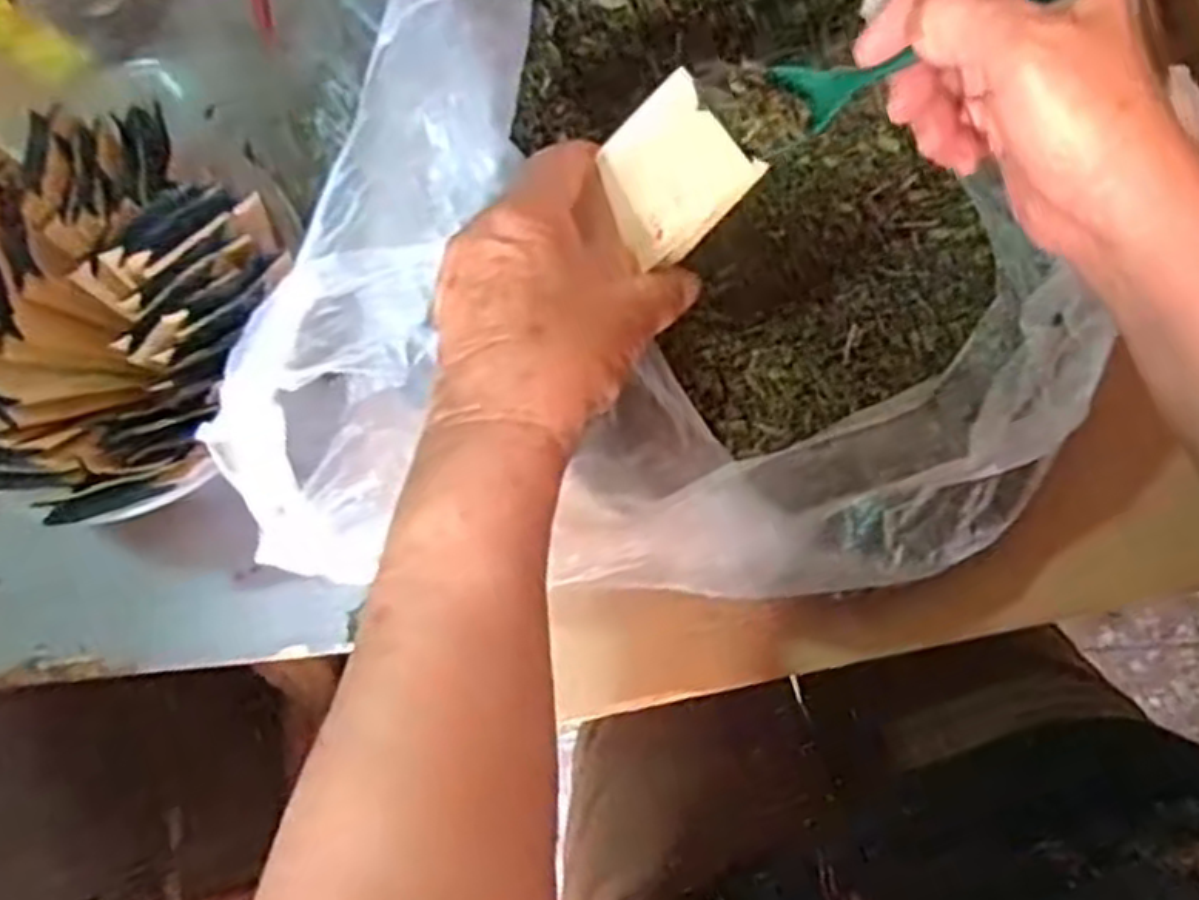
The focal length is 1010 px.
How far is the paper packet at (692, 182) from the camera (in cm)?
37.2
